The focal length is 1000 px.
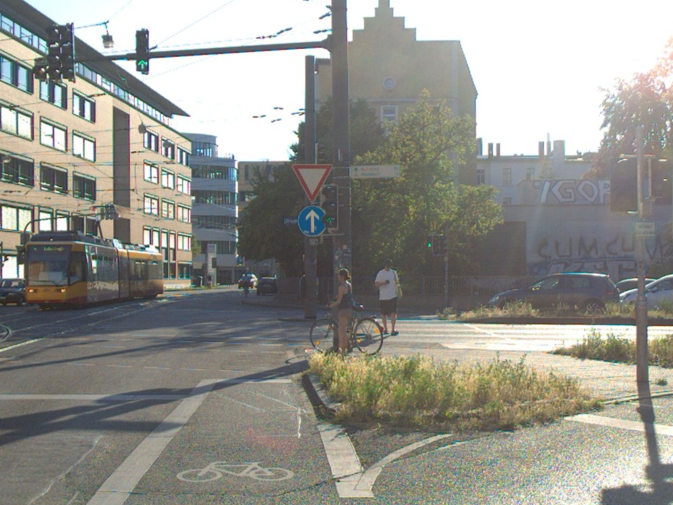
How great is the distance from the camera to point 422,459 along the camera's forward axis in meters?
7.94

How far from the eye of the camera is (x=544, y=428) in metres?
9.65

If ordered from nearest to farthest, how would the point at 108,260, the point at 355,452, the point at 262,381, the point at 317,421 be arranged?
the point at 355,452 < the point at 317,421 < the point at 262,381 < the point at 108,260

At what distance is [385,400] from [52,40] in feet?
45.5

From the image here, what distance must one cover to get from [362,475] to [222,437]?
2.12 meters

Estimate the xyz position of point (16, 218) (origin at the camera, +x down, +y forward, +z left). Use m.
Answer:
(-2.44, 77.55, 24.46)

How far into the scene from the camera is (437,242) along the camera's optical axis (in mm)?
46894

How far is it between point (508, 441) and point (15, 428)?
15.1 ft

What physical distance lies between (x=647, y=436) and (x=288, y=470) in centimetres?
371

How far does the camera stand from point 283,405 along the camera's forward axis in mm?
11269

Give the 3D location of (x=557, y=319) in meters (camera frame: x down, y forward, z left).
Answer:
(1.78, 27.72, -6.19)

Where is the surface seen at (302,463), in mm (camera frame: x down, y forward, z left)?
(1558, 7723, 263)

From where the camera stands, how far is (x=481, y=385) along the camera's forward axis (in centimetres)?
1129

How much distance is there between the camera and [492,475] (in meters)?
7.35

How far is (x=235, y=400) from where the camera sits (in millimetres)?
11925

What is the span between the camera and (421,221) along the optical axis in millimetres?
45648

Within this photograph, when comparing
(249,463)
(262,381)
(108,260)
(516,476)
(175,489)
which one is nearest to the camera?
(175,489)

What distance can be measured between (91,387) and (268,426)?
4.26 meters

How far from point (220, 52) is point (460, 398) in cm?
1222

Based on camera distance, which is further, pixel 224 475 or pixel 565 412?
pixel 565 412

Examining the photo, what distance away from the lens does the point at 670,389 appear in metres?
12.7

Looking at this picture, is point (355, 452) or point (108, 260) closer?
point (355, 452)

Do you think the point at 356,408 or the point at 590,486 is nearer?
the point at 590,486
